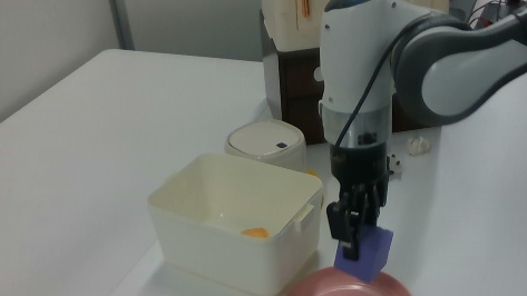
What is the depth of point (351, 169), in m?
0.88
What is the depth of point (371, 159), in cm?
86.9
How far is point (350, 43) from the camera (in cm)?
78.2
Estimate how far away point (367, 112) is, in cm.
82.5
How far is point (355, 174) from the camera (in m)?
0.88
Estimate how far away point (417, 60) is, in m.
0.72
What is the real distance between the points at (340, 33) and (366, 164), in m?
0.17
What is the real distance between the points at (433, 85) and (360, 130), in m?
0.14
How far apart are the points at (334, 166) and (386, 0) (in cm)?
21.9
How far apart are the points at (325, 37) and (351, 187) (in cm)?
19.9
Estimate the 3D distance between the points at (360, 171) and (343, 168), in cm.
2.2
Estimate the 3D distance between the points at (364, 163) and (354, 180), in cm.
2.8
